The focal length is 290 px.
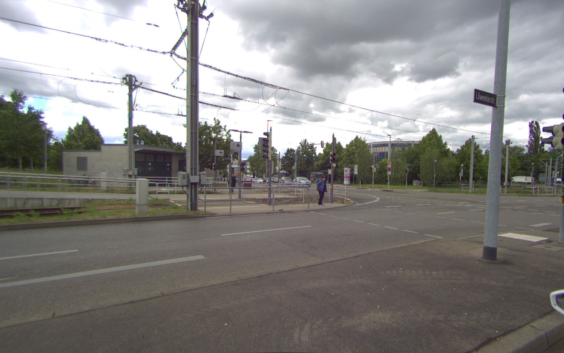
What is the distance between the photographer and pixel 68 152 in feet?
93.9

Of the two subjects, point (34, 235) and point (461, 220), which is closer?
point (34, 235)

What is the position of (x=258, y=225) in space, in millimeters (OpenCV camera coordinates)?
(-771, 1317, 8536)

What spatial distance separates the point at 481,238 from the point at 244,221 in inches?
249

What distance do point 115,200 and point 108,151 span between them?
16.2 meters

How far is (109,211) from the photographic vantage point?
9719 millimetres

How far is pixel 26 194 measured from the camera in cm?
1314

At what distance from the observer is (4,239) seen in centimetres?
627

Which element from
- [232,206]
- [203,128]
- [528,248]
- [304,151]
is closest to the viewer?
[528,248]

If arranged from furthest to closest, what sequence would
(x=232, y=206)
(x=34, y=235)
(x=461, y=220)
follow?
(x=232, y=206) → (x=461, y=220) → (x=34, y=235)

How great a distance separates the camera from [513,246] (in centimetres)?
637

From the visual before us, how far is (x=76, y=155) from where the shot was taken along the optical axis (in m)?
28.4

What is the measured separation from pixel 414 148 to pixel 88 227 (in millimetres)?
67088

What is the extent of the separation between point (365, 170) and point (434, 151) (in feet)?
45.7

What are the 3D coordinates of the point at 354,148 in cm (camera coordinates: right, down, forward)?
(1796, -738, 7324)

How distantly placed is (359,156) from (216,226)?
188 feet

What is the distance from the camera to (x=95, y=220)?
28.2ft

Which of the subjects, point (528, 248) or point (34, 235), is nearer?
point (528, 248)

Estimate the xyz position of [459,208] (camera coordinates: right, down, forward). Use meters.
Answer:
(8.77, 1.44, 14.48)

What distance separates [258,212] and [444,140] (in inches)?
2622

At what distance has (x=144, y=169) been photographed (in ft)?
93.0

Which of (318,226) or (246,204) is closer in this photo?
(318,226)

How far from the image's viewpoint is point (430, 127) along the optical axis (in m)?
67.0
